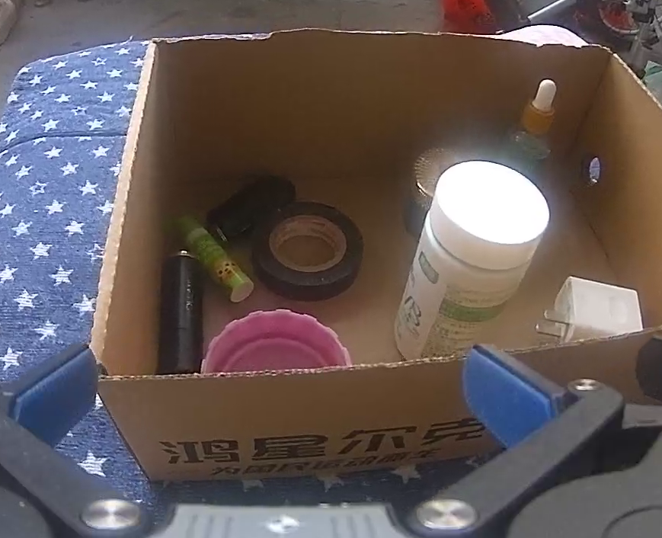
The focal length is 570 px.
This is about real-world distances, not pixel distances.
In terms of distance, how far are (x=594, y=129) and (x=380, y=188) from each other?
0.167m

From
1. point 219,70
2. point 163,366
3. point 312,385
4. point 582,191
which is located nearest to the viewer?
point 312,385

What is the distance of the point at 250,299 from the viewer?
1.050 feet

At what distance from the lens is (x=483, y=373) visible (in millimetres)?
122

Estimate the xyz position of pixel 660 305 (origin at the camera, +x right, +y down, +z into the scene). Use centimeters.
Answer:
(20.9, 2.8, 31.8)

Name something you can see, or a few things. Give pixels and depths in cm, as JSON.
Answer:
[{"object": "pink cup", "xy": [276, 345], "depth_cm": 27.5}, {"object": "black tape roll", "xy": [308, 251], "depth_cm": 34.4}, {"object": "white-capped bottle", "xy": [474, 261], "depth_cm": 23.6}, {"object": "blue star cushion", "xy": [39, 193], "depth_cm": 36.5}, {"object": "black tube", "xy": [180, 307], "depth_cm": 26.1}, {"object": "white charger", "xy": [597, 311], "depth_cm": 27.4}]

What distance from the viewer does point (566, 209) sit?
40.2 cm

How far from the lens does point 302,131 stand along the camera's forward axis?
14.28 inches

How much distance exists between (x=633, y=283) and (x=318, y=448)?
9.70 inches

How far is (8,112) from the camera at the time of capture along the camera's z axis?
0.438 m

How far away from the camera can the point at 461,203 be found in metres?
0.237

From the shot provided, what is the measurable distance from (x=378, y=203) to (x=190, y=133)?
0.439ft

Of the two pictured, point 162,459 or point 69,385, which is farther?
point 162,459

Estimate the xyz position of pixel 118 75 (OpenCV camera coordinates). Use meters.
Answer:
(-0.190, -0.172, 0.465)

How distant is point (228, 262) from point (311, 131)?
0.108m

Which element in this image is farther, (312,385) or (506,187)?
(506,187)

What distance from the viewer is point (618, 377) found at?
0.682ft

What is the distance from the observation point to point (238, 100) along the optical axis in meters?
0.339
